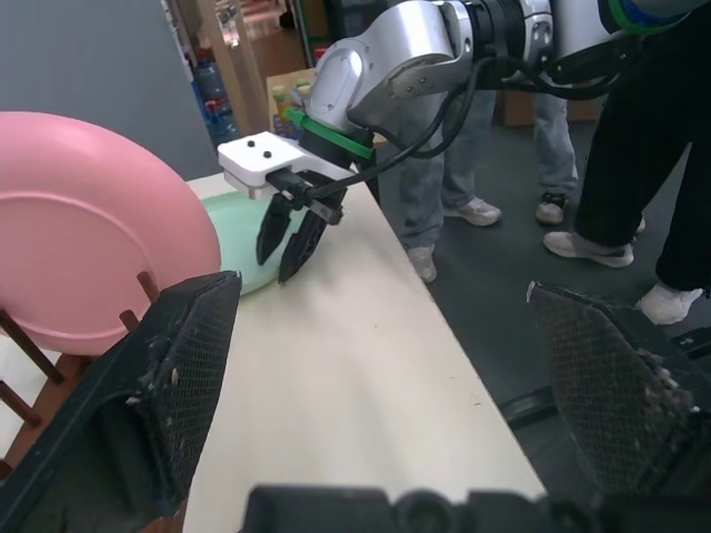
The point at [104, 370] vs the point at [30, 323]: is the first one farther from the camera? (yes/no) No
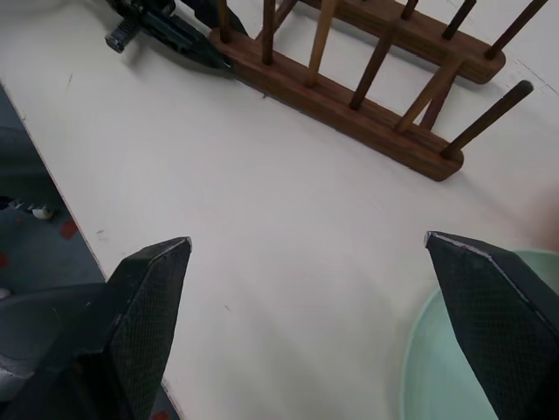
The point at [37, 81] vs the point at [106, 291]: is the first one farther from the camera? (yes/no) Yes
